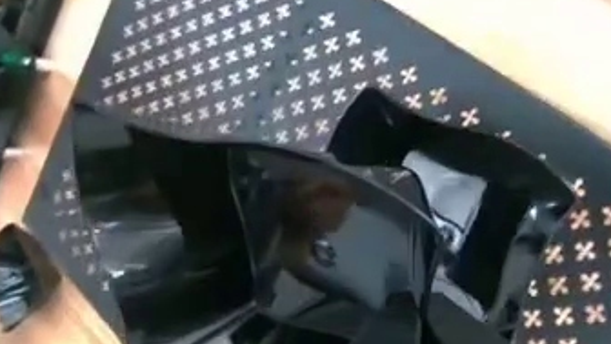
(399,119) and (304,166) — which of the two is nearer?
(304,166)

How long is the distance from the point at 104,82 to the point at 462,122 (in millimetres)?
215

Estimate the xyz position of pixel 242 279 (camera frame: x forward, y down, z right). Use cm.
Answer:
(12.9, 2.3, -1.3)

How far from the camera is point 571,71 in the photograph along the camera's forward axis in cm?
34.4

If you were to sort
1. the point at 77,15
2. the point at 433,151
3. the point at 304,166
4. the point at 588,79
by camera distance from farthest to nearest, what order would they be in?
the point at 77,15 > the point at 588,79 > the point at 433,151 > the point at 304,166

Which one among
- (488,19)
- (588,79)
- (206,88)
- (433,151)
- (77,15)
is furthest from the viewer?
(77,15)

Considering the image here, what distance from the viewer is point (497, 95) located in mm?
215

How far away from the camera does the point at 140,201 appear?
0.438ft

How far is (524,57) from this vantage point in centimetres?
36.2

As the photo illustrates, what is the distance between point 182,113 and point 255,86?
0.05m

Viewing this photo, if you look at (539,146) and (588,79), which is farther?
(588,79)

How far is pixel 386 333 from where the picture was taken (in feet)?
0.27

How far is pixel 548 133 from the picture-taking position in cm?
20.4

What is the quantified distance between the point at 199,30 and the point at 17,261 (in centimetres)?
43.1

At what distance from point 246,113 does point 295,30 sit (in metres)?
0.05

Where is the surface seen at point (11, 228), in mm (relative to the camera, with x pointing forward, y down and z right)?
(613, 57, -288)

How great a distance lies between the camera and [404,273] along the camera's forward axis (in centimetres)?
10.3

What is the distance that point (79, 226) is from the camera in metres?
0.36

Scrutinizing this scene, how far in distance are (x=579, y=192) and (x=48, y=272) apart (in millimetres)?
558

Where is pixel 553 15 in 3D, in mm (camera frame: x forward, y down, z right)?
(352, -95, 152)

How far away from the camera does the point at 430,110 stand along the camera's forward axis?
0.752ft

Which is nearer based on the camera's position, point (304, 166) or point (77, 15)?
point (304, 166)

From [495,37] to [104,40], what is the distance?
9.24 inches
